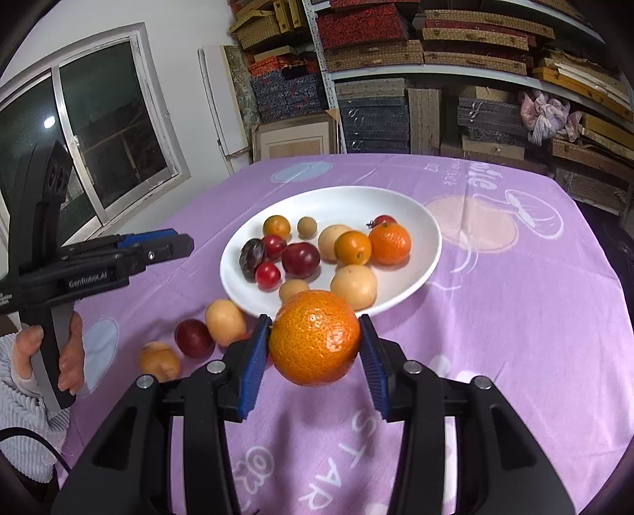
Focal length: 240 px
When you look at this picture and think about how far things are from the camera, which would you say is nearer, the surface at <148, 155> or the purple worktop at <514, 317>? Answer in a sentence. The purple worktop at <514, 317> is nearer the lens.
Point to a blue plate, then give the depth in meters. This photo doesn't show any blue plate.
Is the surface at <213, 95> less than 0.6 m from the camera? Write 1 for yes and 0 for no. 0
Distance, the surface at <245, 381> to the surface at <204, 88>? Tell me briefly. roughly 1.697 m
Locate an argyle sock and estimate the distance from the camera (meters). I can't find the argyle sock in this picture.
